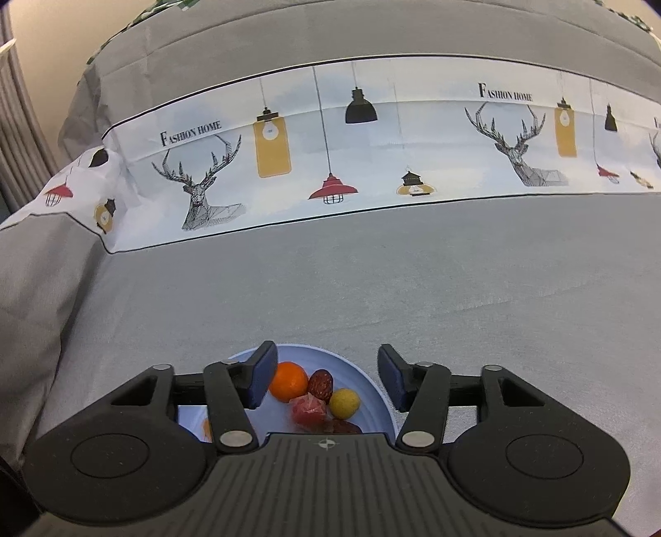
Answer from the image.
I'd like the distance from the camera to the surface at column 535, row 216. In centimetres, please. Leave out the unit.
39.2
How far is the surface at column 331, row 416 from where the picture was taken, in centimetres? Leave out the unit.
23.8
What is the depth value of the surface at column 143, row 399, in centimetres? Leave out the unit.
7.4
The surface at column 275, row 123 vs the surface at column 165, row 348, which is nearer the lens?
surface at column 165, row 348
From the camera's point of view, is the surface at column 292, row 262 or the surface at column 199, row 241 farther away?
surface at column 199, row 241
